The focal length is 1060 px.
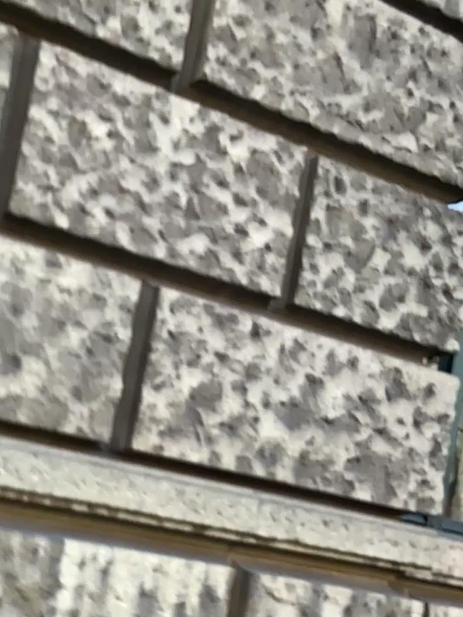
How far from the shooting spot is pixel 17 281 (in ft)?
8.59

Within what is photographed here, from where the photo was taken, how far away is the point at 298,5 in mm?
3181

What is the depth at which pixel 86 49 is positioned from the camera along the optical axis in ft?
9.21

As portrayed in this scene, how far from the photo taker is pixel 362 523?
314cm

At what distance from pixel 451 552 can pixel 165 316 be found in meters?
1.31

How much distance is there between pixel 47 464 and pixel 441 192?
1.56 metres

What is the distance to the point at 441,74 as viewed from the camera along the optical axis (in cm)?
343

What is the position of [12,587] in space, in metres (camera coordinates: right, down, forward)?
(-0.54, 0.69, 2.53)

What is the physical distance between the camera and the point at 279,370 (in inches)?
118

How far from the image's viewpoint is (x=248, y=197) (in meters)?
3.02

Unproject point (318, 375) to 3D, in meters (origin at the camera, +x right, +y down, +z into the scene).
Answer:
(0.25, 0.19, 3.08)

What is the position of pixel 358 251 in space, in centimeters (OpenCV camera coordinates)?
(37, -16, 320)

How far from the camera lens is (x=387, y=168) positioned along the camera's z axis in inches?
130

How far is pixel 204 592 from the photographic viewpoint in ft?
9.24

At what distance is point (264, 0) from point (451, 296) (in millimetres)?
1056
